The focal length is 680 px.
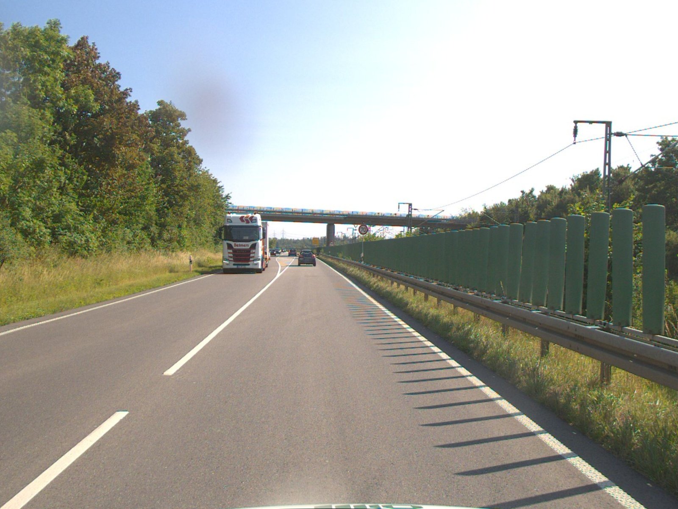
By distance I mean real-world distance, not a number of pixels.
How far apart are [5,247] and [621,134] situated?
24.4 m

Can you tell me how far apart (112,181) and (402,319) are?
24.8m

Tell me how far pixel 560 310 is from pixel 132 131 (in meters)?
27.7

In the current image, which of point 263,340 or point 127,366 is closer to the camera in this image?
point 127,366

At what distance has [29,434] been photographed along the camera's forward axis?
5.60m

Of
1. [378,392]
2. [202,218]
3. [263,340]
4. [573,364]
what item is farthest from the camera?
[202,218]

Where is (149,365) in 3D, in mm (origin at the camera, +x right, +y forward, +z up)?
(-2482, 8967, -1393)

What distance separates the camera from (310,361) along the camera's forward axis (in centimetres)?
939

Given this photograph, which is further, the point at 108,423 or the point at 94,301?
the point at 94,301

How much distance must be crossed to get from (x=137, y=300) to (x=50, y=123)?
31.6ft

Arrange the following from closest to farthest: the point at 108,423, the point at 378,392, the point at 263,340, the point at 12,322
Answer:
the point at 108,423 < the point at 378,392 < the point at 263,340 < the point at 12,322

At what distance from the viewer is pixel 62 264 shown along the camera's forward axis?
26.4m

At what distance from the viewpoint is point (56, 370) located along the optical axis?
8.59 m

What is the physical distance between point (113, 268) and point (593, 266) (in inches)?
1004

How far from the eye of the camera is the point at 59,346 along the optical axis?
35.0 feet

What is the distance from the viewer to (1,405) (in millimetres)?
6677

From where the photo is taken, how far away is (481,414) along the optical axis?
6.49 m

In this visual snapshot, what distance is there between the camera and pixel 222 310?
1706 centimetres

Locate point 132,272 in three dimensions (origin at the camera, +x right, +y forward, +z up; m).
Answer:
(-9.70, 32.00, -0.78)

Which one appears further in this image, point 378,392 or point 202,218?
point 202,218

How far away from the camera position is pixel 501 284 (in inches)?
470

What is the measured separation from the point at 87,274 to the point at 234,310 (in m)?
12.0

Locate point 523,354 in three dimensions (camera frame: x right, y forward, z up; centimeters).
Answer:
(244, 910, -126)
